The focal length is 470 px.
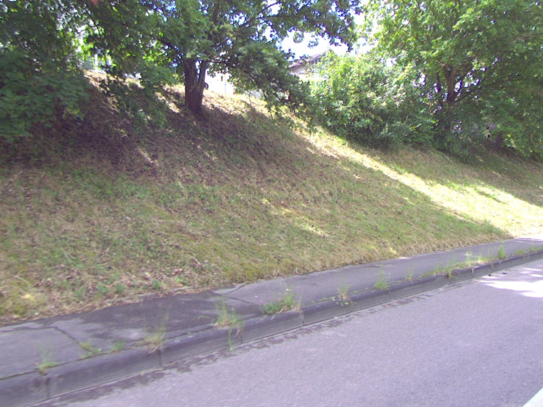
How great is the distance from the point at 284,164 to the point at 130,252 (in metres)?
8.31

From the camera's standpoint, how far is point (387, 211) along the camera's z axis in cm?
1370

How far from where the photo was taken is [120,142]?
1086 centimetres

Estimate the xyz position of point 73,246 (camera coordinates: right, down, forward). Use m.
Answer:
(-2.69, 0.57, 6.10)

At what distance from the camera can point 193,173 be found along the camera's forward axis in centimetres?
1098

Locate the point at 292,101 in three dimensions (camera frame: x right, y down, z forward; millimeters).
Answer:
(601, -2937, 14288)

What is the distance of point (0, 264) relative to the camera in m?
5.09

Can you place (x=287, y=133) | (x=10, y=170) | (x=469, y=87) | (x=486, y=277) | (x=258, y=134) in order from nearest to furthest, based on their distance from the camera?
(x=10, y=170) → (x=486, y=277) → (x=258, y=134) → (x=287, y=133) → (x=469, y=87)

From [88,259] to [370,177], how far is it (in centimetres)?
1237

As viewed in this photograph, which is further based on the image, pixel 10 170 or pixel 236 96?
pixel 236 96

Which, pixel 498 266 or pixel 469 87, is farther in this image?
pixel 469 87

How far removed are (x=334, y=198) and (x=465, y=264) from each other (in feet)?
14.3

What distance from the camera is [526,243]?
1342 centimetres

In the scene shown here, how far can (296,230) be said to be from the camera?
9683 millimetres

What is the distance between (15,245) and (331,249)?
18.9ft

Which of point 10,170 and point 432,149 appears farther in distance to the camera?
point 432,149

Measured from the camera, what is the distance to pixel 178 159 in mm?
11329

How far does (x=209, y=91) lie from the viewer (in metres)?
17.6

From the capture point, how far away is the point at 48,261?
552cm

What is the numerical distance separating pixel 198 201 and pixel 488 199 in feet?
47.1

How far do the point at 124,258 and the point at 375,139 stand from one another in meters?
16.9

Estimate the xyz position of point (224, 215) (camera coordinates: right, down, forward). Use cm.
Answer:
(-95, 23, 939)

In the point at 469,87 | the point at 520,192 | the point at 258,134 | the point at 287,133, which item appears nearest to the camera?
the point at 258,134
